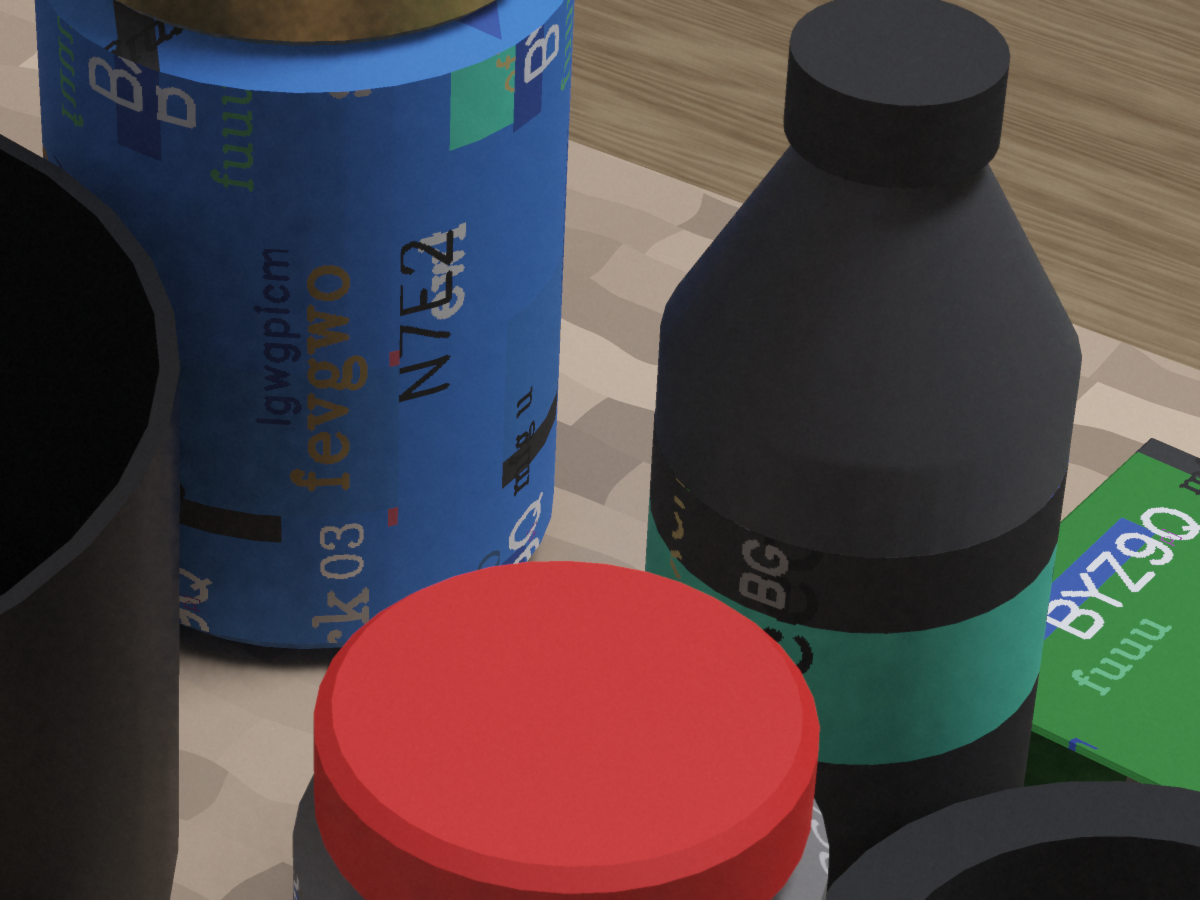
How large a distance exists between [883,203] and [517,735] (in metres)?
0.130

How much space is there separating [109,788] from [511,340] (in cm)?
11.7

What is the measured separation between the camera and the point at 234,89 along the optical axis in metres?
0.592

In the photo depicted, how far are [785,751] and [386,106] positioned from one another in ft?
0.664

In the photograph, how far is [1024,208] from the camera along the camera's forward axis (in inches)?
95.86

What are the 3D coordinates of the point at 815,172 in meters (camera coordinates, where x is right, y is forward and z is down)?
(0.029, 0.526, -0.038)

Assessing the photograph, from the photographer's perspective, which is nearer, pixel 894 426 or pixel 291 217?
pixel 894 426

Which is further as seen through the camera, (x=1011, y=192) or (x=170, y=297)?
(x=1011, y=192)

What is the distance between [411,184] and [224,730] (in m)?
0.103

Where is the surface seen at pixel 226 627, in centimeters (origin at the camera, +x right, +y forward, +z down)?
(-6.4, 65.6, 3.0)

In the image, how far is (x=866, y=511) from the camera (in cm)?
53.2

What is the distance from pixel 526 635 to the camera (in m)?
0.435

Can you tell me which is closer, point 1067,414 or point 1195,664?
point 1067,414

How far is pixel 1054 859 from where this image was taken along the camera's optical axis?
22.18 inches

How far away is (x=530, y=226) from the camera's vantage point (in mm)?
632

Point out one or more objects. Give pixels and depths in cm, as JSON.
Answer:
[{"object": "bottle", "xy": [877, 417], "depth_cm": 52.7}]

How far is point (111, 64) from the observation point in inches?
23.63

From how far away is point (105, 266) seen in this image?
0.600m
